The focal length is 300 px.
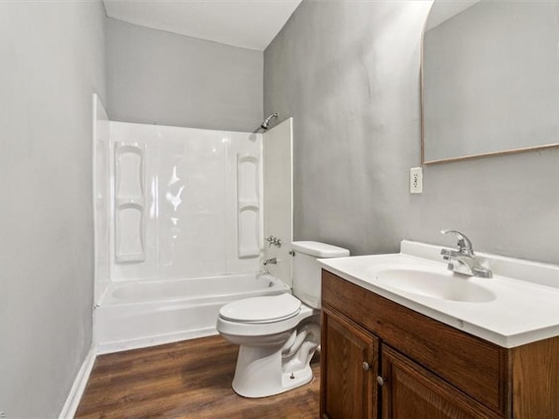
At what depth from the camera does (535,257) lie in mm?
979

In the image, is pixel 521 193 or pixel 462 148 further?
pixel 462 148

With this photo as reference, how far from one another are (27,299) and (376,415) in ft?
4.10

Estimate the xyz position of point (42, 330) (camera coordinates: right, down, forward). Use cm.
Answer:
(-92, 48, 120)

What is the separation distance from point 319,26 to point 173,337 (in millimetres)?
2632

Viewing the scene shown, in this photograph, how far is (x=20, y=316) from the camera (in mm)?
1001

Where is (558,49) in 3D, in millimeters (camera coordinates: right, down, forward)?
(862, -494, 912)

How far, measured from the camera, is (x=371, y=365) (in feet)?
3.35

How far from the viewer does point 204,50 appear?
323cm

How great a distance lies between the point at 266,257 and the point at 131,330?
1459 mm

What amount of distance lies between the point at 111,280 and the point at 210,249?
93cm

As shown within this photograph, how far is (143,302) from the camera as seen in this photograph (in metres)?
2.36

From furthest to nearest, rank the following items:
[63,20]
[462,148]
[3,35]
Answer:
[63,20], [462,148], [3,35]

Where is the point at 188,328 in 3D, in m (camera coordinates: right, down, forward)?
(-0.72, 0.95, 2.42)

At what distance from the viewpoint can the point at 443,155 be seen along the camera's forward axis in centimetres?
130

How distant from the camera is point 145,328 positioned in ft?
7.61

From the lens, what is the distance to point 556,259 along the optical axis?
0.93m

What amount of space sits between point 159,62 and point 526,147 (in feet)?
10.4

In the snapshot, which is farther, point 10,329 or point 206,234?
point 206,234

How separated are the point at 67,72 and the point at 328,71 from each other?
1564mm

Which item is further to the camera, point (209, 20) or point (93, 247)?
point (209, 20)

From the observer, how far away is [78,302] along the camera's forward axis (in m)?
1.75

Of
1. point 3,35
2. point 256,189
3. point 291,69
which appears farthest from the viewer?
point 256,189
